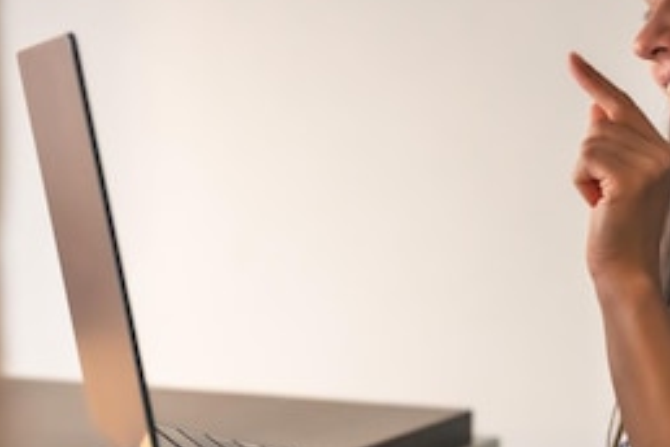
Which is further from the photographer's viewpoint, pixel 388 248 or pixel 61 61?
pixel 388 248

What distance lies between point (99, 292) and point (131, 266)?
6.33 feet

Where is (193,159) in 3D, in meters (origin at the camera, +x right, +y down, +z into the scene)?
(-0.22, -0.10, 3.26)

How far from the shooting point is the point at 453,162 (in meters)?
3.05

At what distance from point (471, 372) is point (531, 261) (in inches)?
7.6

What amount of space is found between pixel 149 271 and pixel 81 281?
6.00ft

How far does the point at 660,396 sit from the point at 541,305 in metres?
1.66

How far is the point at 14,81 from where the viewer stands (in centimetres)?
337

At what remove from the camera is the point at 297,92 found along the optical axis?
10.4ft

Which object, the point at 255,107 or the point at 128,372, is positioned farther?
the point at 255,107

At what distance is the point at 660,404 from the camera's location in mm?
1355

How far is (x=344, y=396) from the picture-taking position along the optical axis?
3.16 metres

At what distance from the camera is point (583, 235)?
2.97 metres

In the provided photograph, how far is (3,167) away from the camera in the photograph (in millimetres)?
3408

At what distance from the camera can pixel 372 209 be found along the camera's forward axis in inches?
123

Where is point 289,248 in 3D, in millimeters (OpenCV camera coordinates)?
(-69, 38, 3193)

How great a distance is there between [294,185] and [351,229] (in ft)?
0.38

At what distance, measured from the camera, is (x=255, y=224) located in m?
3.22

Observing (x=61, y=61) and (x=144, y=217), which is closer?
(x=61, y=61)

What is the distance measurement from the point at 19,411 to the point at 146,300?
3.51ft

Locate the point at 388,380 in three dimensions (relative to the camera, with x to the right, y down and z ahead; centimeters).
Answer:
(8, 24, 313)
